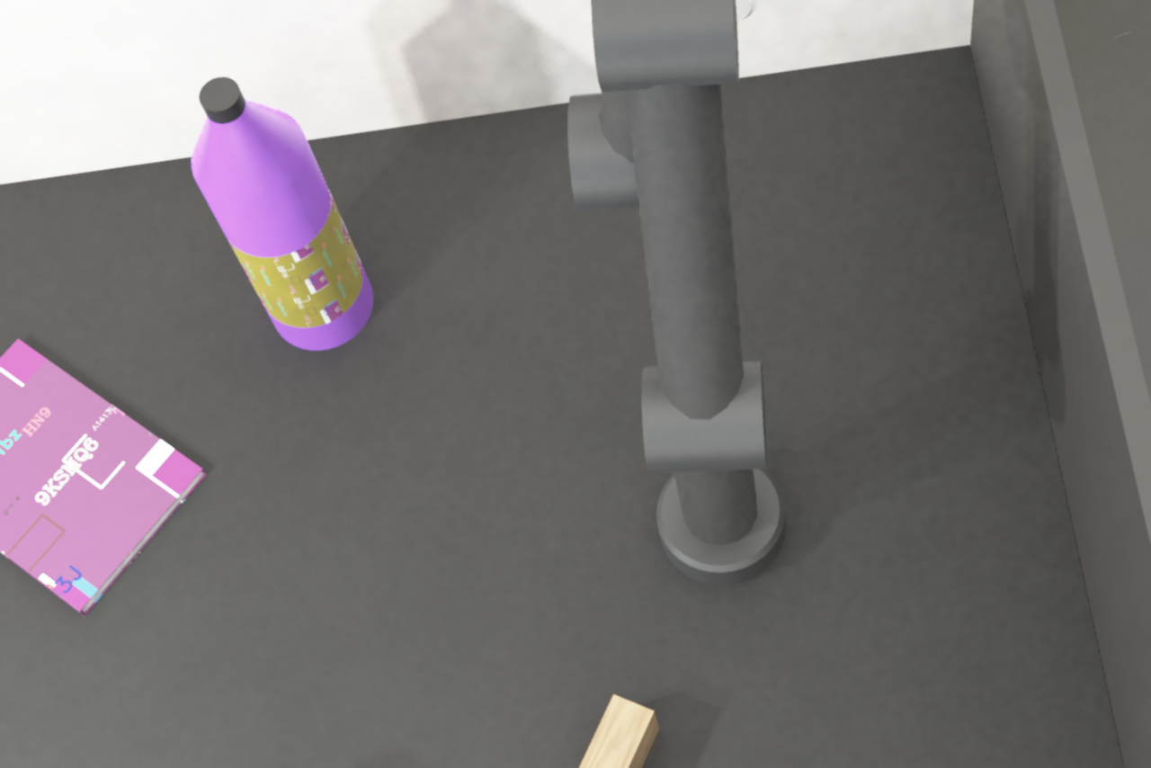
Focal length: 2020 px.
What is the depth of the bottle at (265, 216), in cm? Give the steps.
Real span ≈ 8.5 cm
Opposite edges: (227, 236), (326, 186)
Span in the image = √((326 - 227)² + (236 - 186)²) = 111 px
Depth = focal length × real span / span in the image = 2020 × 8.5 / 111 = 154.7 cm
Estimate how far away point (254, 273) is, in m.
1.60
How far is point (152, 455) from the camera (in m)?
1.66
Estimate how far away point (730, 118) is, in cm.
175.2
